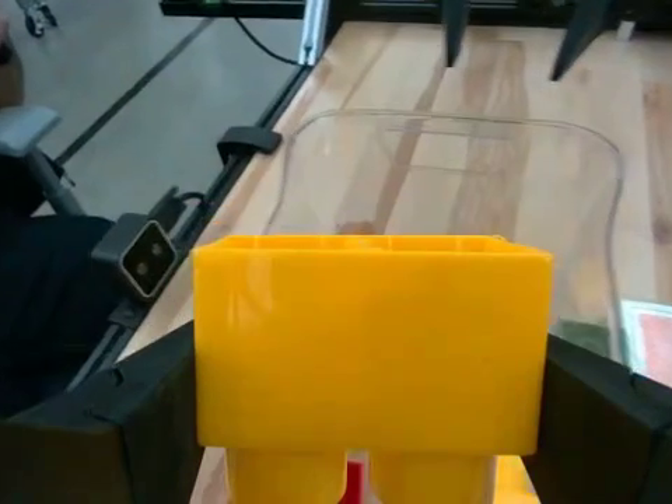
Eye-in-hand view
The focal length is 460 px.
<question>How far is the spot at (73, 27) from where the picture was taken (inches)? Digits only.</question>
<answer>111.7</answer>
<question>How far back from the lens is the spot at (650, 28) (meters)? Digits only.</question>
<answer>0.485</answer>
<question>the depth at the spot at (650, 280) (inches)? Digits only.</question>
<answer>11.8</answer>
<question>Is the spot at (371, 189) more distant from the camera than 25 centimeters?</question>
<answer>yes</answer>
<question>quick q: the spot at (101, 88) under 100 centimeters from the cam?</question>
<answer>no</answer>
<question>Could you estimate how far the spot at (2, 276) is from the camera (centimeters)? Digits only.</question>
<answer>57.2</answer>
